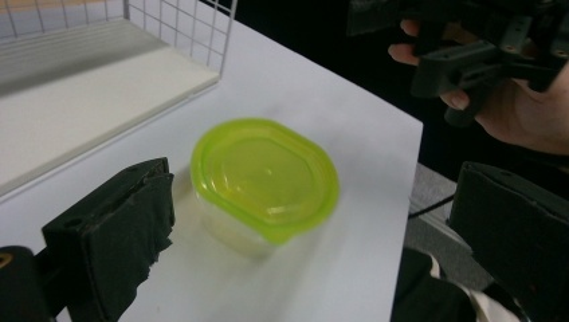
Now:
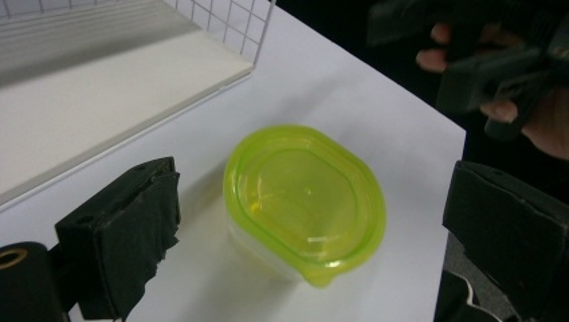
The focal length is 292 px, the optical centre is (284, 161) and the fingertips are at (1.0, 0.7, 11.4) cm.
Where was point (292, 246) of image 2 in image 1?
[259, 216]
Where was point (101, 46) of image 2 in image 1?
[74, 64]
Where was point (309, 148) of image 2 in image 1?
[268, 136]
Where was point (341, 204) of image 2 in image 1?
[299, 180]
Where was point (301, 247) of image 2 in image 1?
[265, 216]
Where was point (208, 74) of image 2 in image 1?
[177, 84]
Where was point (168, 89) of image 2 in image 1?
[140, 98]
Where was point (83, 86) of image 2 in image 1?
[60, 98]
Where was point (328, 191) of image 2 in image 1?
[287, 170]
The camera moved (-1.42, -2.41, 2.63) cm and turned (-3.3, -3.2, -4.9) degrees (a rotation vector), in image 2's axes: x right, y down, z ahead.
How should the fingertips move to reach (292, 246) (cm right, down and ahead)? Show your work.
Same point in image 1: (259, 216)
Lens distortion: small
Corrected for the turn = (259, 216) rotated by (3.3, 3.2, 4.9) degrees = (272, 197)
Shift in y = 197 - 246 = -49 px
Pixels from centre = 197 - 161 = 36 px
Depth = (focal length * move down - pixels from centre * move ahead) / shift = (292 * (-2.41) - 36 * 2.63) / (-49) = (-703.72 - 94.68) / (-49) = -798.4 / (-49) = 16.3 cm
Right of the camera = (x - centre x) * depth / focal length = (292 - 284) * 16.3 / 292 = 0.4 cm
Down from the camera = (y - centre y) * depth / focal length = (246 - 161) * 16.3 / 292 = 4.7 cm
From the fingertips = (right, down, depth) - fingertips = (0.4, 4.7, 16.3) - (1.0, 0.7, 11.4) = (-0.6, 4.0, 4.9) cm
Is that point where the fingertips would close? no
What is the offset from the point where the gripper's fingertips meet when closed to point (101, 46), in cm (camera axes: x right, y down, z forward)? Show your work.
Same point in image 1: (74, 64)
Lens distortion: small
Corrected for the turn = (74, 64) rotated by (3.3, 3.2, 4.9) degrees = (103, 32)
Shift in y = 32 - 46 = -14 px
Pixels from centre = 32 - 161 = -129 px
Depth = (focal length * move down - pixels from centre * move ahead) / shift = (292 * (-2.41) - (-129) * 2.63) / (-14) = (-703.72 - (-339.27)) / (-14) = -364.45 / (-14) = 26.0 cm
Right of the camera ~ -16.5 cm
Down from the camera ~ -10.4 cm
From the fingertips = (right, down, depth) - fingertips = (-16.5, -10.4, 26.0) - (1.0, 0.7, 11.4) = (-17.5, -11.1, 14.6) cm
Is that point where the fingertips would close? no
